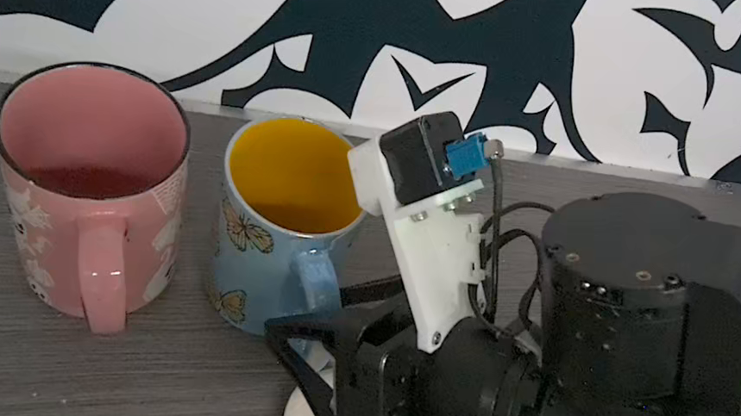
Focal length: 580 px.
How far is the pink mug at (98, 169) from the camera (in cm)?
29.1
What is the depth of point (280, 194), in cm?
37.4
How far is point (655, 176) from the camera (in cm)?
72.9
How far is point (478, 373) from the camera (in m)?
0.235
